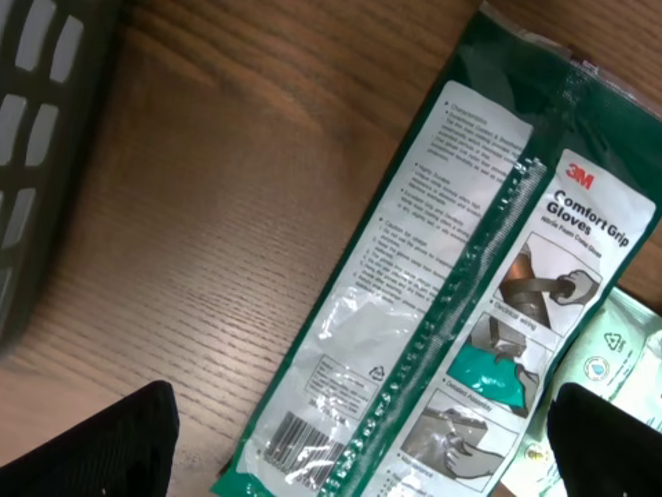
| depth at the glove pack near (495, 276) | 22.4cm. |
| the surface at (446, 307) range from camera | 22.9cm. |
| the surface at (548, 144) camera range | 21.9cm. |
